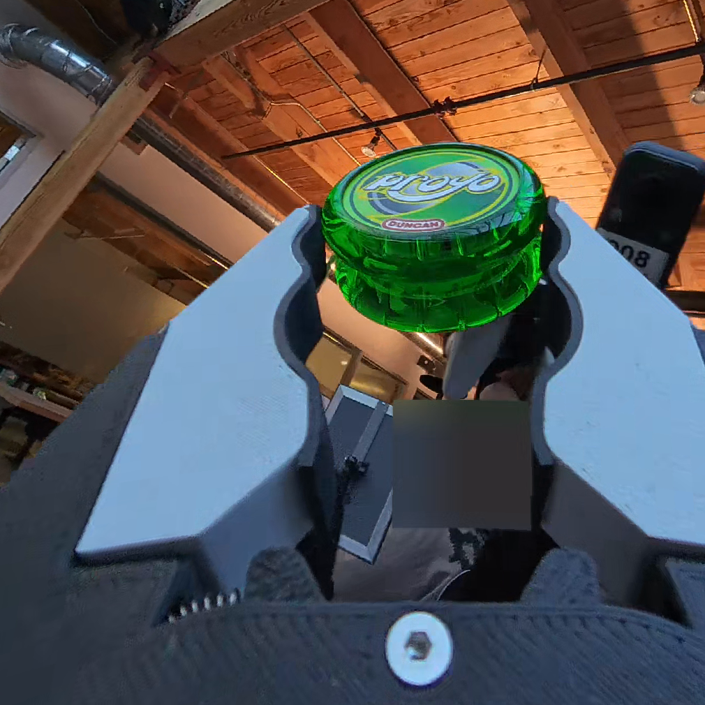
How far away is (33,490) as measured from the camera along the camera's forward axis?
79 mm

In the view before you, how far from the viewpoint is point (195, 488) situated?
0.249ft

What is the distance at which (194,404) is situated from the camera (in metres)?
0.086

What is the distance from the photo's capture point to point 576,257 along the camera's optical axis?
10.2 cm

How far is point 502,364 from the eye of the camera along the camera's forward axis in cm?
25.2

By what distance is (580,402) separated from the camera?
0.253 ft

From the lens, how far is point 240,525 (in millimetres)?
73

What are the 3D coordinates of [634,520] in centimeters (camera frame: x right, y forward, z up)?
(3.3, 6.4, -1.9)

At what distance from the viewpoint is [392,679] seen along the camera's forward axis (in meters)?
0.055

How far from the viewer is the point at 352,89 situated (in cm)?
397.0
